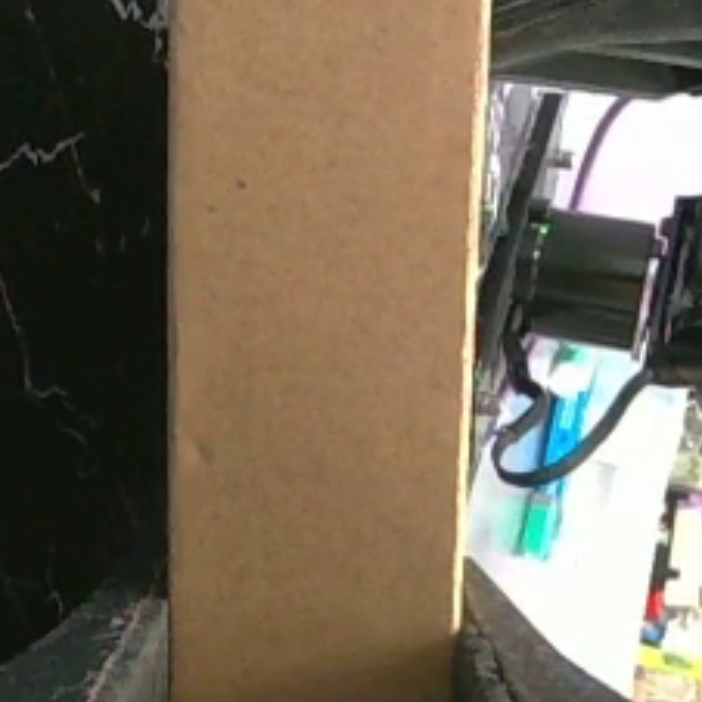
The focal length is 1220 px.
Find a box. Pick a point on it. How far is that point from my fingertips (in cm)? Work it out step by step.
Where the fingertips would meet: at (310, 579), depth: about 14.9 cm
Box: at (318, 231), depth: about 11.0 cm
Forward = object depth - fingertip depth = 11.0 - 14.9 = -3.9 cm
Right of the fingertips: about 0.1 cm
Down from the fingertips: about -3.6 cm
Distance = sqrt(forward^2 + right^2 + down^2) = sqrt((-3.9)^2 + 0.1^2 + (-3.6)^2) = 5.3 cm
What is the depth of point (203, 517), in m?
0.116
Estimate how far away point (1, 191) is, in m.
0.138
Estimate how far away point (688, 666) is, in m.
3.058
